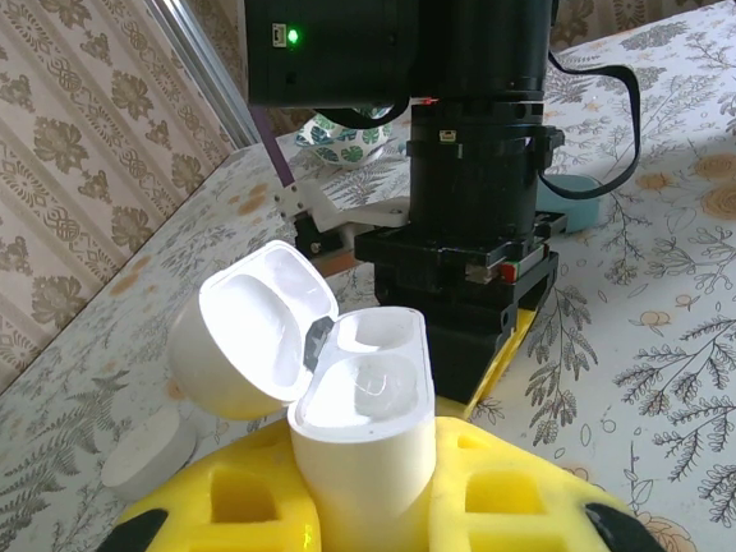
Q1. Distance of the wells near [366, 389] from the lens (meters)?
A1. The camera is 0.078 m from the wells near [366, 389].

Q2. For the spot at [5, 377] and the case near [363, 440], which is farther from the camera?
A2. The spot at [5, 377] is the more distant one.

Q3. how far between the spot at [139, 432] and the spot at [519, 400]
In meters, please.
A3. My estimate is 0.244 m.

Q4. Tell me the distance from the viewpoint to the spot at [191, 478]. In meters, please.
A4. I'd say 0.068 m.

Q5. What is the depth value of the spot at [519, 400] (meters)?
A5. Approximately 0.259 m.

Q6. Range to the spot at [346, 378] (meters)?
A6. I'd estimate 0.080 m.

Q7. What's the distance to the spot at [403, 385] from the camera position (meters)?
A7. Approximately 0.077 m.

Q8. Is the spot at [130, 486] nearer than 0.8 m to the camera or not? (Y/N)
A8. Y

